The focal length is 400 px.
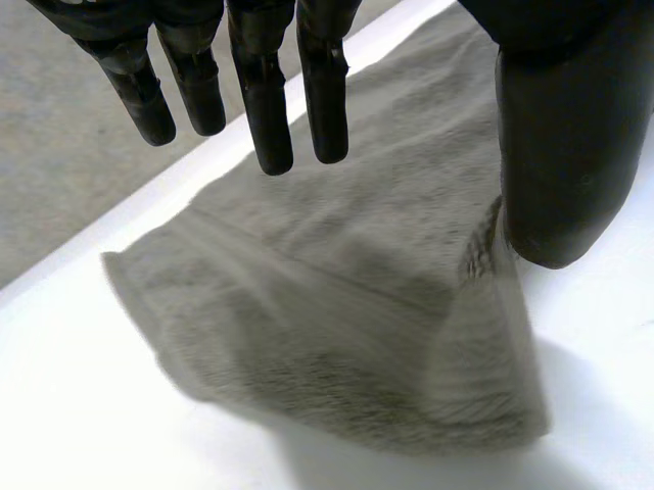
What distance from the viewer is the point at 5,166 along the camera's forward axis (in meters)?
0.563

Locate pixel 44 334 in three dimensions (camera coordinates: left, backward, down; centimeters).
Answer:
(27.5, -38.5, 8.4)

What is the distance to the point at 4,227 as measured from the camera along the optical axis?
58.2 cm

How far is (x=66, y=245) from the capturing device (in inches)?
23.85

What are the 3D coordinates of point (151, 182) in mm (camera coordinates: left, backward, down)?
(285, -647, -107)

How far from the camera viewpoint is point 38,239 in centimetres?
60.8

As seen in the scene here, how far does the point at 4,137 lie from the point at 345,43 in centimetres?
56.3

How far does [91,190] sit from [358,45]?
502 mm

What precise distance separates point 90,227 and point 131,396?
45.0 centimetres

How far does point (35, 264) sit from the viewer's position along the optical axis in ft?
2.010

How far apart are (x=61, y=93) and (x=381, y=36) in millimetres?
499

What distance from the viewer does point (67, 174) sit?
1.973 ft

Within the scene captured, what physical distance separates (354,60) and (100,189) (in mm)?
451

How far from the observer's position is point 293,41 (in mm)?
707

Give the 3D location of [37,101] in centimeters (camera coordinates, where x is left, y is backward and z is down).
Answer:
(40.8, -55.8, -20.7)

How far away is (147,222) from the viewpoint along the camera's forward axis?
51.4cm

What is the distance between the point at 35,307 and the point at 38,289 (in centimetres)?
4.1

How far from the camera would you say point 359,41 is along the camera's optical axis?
2.314 feet
